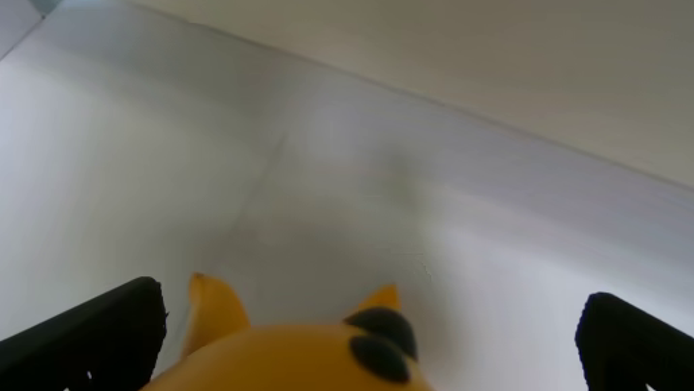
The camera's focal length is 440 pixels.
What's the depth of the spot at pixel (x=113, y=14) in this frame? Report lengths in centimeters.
About 24.3 centimeters.
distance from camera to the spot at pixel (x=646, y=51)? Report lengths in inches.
About 6.0 inches.
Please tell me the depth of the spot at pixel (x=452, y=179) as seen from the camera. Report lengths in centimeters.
About 20.1 centimeters.
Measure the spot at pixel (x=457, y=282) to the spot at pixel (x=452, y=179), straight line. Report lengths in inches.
About 1.9 inches.
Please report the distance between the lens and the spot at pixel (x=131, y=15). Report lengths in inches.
About 9.6 inches.
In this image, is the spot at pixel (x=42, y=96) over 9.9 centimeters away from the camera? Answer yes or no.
Yes.
